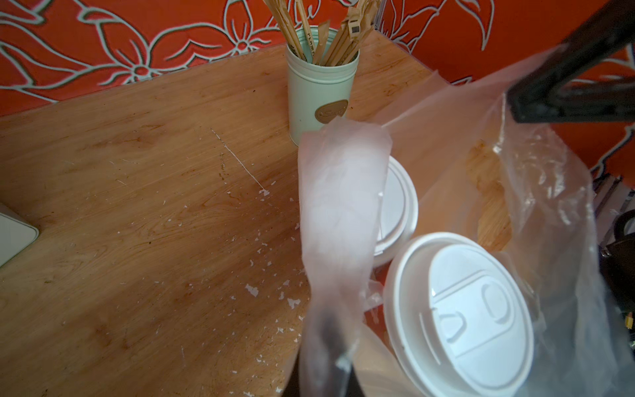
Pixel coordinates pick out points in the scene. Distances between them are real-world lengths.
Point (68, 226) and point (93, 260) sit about 6.6 cm from each other.
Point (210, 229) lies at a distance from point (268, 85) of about 32.9 cm.
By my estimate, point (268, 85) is 50.2 cm from the camera.
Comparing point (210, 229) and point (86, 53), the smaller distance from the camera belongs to point (210, 229).
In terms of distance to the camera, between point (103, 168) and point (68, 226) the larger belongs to point (103, 168).
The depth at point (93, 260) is 28.9 cm.
